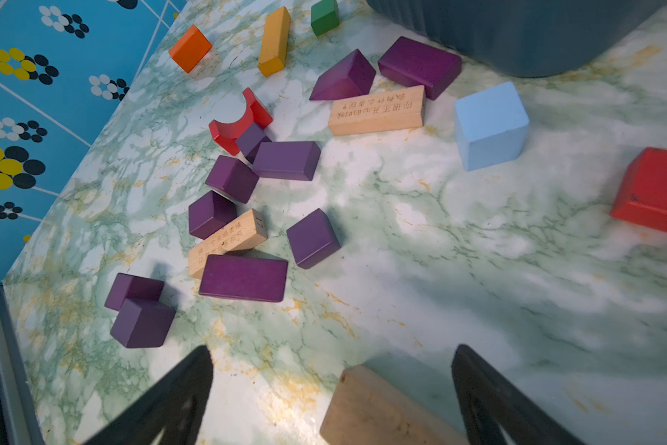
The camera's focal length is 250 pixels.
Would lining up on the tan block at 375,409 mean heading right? yes
